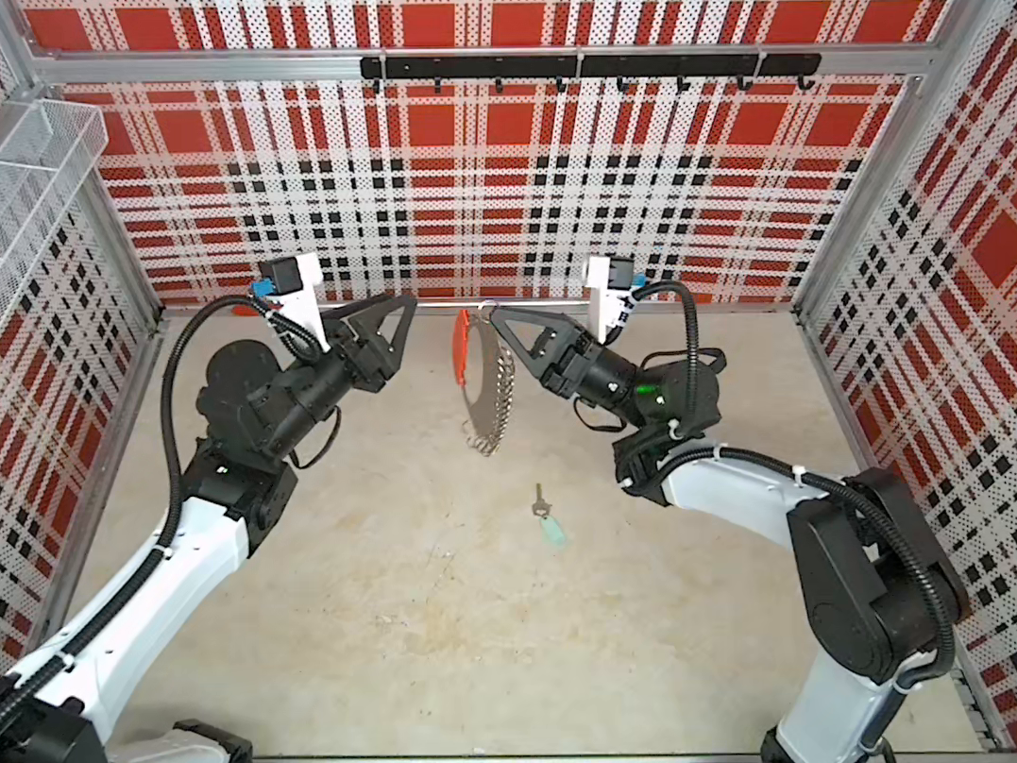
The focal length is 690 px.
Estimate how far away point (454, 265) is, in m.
1.252
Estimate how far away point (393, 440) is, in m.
1.065
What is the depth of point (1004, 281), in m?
0.840
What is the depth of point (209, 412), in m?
0.546
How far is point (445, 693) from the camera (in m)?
0.832
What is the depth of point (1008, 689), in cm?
83.5
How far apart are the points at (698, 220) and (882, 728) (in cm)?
81.9
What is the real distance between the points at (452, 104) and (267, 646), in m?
0.778
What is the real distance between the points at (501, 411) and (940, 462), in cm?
66.3
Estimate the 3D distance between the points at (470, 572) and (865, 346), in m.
0.740
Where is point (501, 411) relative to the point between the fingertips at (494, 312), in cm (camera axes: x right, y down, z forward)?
0.9, 10.2, 1.9
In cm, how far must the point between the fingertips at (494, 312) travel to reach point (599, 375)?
12.3
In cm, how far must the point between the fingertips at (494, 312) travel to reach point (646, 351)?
15.8
